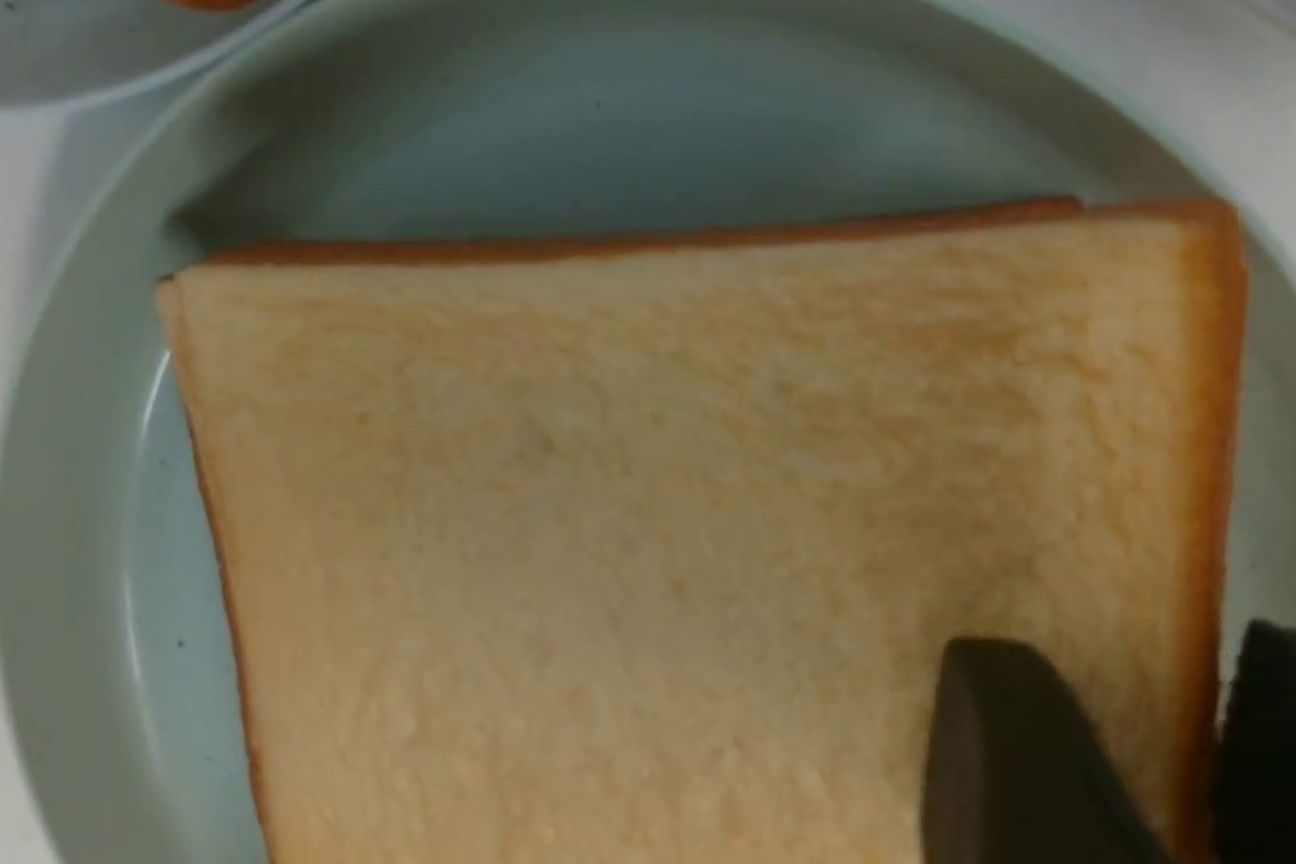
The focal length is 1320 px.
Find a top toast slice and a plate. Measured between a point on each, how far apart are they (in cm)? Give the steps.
Top toast slice: pixel (619, 522), depth ≈ 13.3 cm
Plate: pixel (84, 522), depth ≈ 20.5 cm
Gap across the image ≈ 8.2 cm
Depth gap = 20.5 − 13.3 = 7.2 cm
Distance = √(gap across the image² + depth gap²) = √(8.2² + 7.2²) = 10.9 cm
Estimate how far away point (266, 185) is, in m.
0.18
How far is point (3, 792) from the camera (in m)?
0.23
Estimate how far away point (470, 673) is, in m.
0.14
